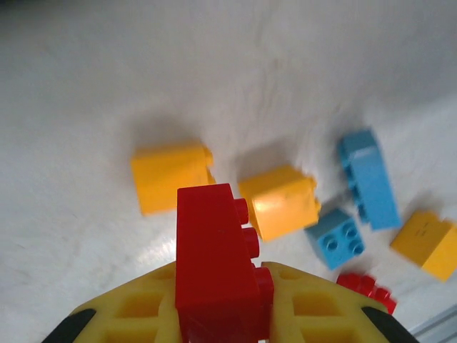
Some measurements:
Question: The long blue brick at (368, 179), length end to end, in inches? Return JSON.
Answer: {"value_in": 2.7}

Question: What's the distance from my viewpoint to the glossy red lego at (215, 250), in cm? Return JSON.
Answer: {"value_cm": 7.4}

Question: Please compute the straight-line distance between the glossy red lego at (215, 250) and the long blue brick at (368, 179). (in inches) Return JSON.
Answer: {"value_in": 5.5}

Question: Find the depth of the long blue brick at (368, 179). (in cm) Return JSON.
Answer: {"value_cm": 17.7}

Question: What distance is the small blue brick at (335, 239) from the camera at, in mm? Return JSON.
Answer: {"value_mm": 195}

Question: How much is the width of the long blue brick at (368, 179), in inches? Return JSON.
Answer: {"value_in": 1.0}

